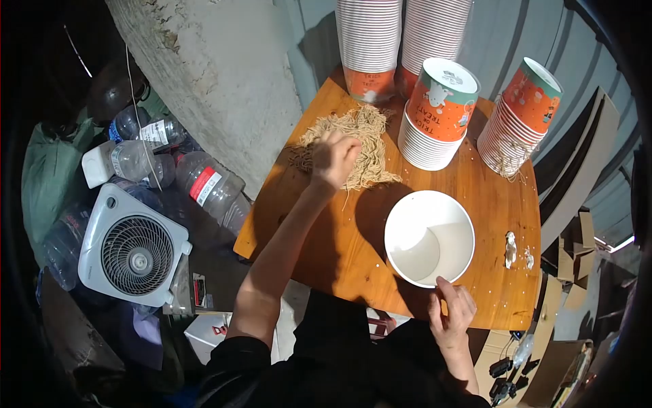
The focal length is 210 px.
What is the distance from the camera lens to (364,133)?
1.562ft

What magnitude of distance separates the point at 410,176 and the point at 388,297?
298 millimetres

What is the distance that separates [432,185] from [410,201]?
7.32 inches

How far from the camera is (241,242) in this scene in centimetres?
47.3

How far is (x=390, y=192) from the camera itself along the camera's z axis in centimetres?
49.2

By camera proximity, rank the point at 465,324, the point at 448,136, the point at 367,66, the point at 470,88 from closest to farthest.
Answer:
the point at 465,324, the point at 470,88, the point at 448,136, the point at 367,66

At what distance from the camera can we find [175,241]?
53.2 cm

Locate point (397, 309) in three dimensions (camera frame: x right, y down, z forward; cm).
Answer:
(14.2, 23.5, 37.2)

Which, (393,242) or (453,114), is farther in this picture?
(393,242)

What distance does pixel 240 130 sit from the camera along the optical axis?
0.707 m

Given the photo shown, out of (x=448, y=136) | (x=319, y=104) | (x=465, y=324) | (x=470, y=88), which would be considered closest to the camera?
(x=465, y=324)

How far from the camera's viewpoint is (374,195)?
492mm

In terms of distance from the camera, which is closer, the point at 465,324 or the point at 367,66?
the point at 465,324

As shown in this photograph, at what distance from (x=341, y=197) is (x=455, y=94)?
0.341 metres

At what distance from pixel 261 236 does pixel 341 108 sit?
451 mm

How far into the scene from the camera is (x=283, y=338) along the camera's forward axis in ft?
3.052

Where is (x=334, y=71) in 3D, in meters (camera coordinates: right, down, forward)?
(0.023, -0.517, 0.751)

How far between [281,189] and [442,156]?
42.1 centimetres

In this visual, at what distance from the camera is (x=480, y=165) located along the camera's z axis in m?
0.499

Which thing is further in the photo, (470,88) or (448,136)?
(448,136)

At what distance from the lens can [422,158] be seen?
0.484 meters

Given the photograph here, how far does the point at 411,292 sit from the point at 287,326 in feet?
2.853

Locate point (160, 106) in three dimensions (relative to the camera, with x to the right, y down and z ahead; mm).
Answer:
(-925, -496, 778)
